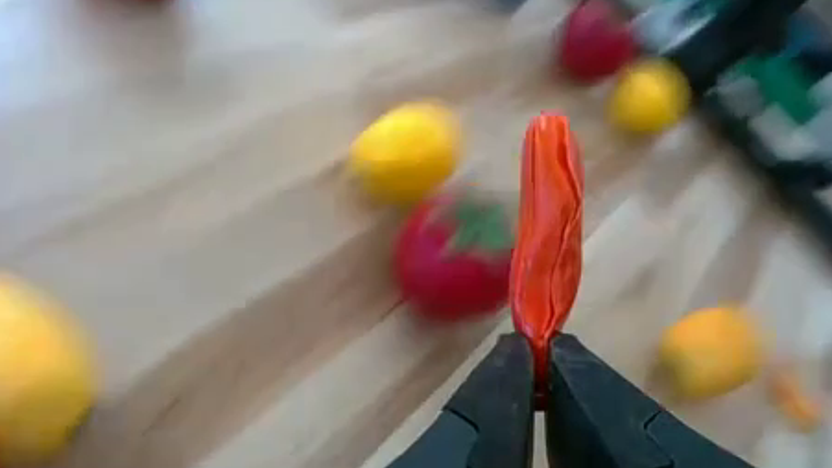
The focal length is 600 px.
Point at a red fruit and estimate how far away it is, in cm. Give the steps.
Location: (454, 245)
Edges: (453, 196), (453, 319)
Size in pixels = 319 − 196 = 123 px
Actual size ≈ 5.8 cm
Depth = focal length × actual size / size in pixels = 600 × 5.8 / 123 = 28.3 cm
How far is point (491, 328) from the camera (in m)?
0.34
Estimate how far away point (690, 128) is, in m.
0.62
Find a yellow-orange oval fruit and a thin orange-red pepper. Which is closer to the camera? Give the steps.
Yellow-orange oval fruit: pixel (709, 351), depth ≈ 35.5 cm
Thin orange-red pepper: pixel (545, 271), depth ≈ 10.9 cm
Comparison: 10.9 < 35.5
Answer: thin orange-red pepper
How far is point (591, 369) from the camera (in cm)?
8.7
